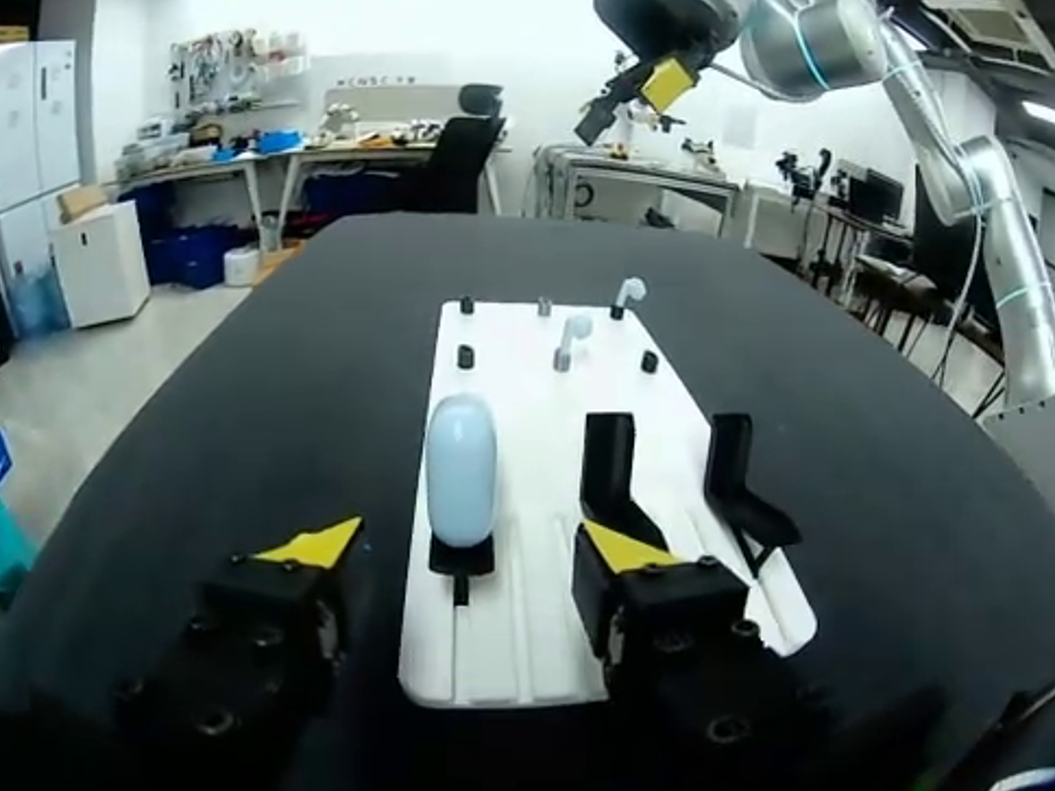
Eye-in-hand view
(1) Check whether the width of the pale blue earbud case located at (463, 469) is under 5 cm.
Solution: yes
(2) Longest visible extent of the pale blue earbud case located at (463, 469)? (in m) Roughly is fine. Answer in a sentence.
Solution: The longest side of the pale blue earbud case located at (463, 469) is approximately 0.05 m.
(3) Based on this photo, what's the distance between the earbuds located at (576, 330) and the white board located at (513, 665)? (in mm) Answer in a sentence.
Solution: Going straight from the earbuds located at (576, 330) to the white board located at (513, 665) covers 198 mm.
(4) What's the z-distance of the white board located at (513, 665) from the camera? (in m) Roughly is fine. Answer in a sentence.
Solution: In this image, the depth of the white board located at (513, 665) is roughly 0.12 m.
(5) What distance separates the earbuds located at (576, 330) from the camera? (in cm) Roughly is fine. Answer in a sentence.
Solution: The earbuds located at (576, 330) appears at a camera distance of 28 cm.
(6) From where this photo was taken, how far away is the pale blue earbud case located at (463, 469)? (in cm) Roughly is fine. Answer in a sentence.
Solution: The pale blue earbud case located at (463, 469) lies at roughly 14 cm from the camera.
